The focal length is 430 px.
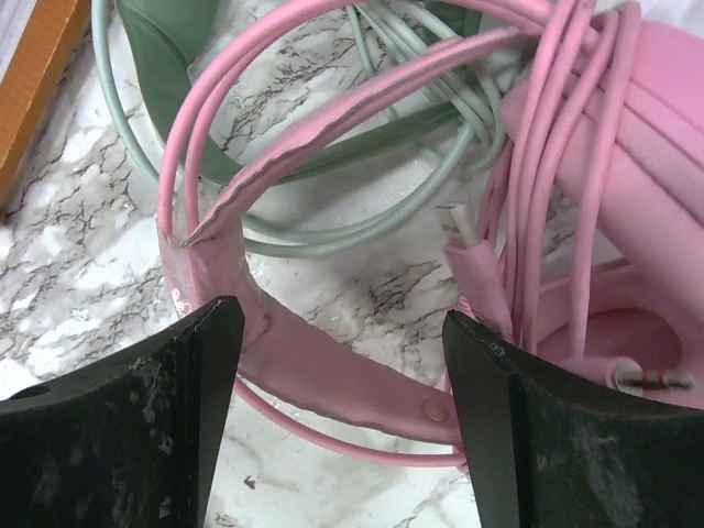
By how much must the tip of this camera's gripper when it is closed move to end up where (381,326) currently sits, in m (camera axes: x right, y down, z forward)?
(0.020, 0.012, 0.082)

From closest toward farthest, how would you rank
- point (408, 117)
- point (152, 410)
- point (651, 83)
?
point (152, 410) < point (651, 83) < point (408, 117)

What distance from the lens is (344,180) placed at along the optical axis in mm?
221

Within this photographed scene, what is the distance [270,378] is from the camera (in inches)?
6.61

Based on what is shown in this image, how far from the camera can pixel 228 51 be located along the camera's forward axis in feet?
0.424

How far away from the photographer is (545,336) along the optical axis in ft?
0.623

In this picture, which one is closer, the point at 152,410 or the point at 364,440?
the point at 152,410

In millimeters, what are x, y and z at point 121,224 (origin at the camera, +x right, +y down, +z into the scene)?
(-132, -24, 241)

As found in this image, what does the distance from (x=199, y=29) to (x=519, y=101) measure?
15.6 cm

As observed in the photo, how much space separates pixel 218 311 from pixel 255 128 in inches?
4.84

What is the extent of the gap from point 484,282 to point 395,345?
11.7cm

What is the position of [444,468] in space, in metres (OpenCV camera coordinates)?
(0.050, 0.112, 0.239)

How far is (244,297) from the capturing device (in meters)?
0.167

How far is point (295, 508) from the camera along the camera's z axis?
0.255 metres

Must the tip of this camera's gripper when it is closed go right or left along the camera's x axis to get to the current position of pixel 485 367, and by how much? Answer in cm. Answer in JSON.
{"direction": "right", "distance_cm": 3.6}

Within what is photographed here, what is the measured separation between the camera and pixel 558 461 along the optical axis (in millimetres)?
64

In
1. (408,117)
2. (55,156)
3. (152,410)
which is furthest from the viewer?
(55,156)

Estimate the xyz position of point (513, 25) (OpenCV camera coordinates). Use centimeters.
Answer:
(4.6, -7.1, 12.6)

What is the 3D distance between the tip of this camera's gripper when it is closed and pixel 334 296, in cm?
8.3

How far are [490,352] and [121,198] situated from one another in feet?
0.722

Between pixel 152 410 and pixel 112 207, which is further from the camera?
pixel 112 207

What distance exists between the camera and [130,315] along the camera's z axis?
0.249 meters

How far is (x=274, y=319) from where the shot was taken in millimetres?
182

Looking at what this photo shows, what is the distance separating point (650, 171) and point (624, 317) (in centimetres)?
9.5

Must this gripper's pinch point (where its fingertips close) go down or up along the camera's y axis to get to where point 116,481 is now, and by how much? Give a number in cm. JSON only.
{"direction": "down", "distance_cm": 1.8}

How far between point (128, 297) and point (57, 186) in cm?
7.4

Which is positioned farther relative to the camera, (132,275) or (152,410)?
(132,275)
